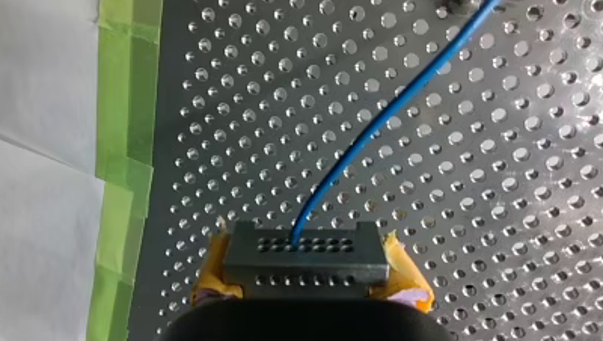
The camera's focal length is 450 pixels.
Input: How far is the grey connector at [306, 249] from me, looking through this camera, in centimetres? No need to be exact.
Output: 12 cm
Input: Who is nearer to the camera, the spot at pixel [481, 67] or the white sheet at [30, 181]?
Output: the spot at pixel [481, 67]
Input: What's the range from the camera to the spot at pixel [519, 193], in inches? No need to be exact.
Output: 12 in
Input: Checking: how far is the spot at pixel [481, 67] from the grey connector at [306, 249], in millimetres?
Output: 208 mm
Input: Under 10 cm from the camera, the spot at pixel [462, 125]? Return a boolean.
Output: false
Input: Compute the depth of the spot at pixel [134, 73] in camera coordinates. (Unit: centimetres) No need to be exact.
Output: 34 cm
